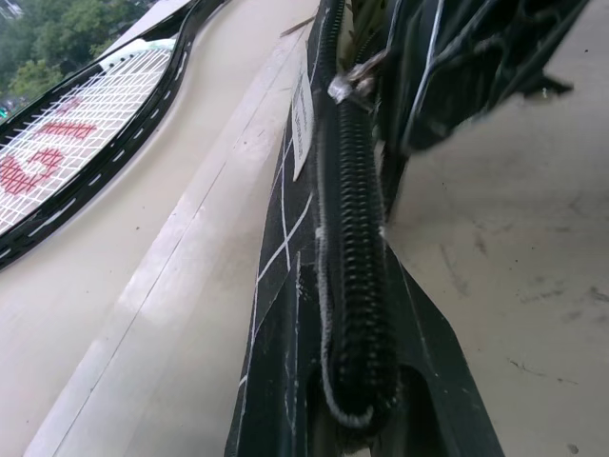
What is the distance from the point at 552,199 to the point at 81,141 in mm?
343

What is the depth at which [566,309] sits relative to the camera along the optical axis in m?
0.12

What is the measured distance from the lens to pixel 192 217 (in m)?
0.21

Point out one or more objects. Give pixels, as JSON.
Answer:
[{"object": "grid pouch", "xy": [284, 277]}]

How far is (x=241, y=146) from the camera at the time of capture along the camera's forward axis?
0.797 feet

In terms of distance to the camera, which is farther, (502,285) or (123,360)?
(123,360)

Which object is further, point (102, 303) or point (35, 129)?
point (35, 129)

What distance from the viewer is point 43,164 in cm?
31.7

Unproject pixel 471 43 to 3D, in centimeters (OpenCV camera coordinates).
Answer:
(3.0, -3.3, 6.6)

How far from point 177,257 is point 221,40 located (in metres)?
0.27

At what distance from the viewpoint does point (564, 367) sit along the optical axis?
107 millimetres

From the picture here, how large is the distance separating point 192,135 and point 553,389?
25.7 cm

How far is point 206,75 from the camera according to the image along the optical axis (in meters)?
0.33

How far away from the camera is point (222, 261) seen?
185mm

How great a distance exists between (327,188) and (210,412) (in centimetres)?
11.2

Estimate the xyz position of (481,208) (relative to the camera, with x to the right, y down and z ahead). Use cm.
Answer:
(7.0, -0.9, 14.9)

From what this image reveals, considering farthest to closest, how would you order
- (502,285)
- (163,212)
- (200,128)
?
(200,128), (163,212), (502,285)

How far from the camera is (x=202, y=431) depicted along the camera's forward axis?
0.447 feet
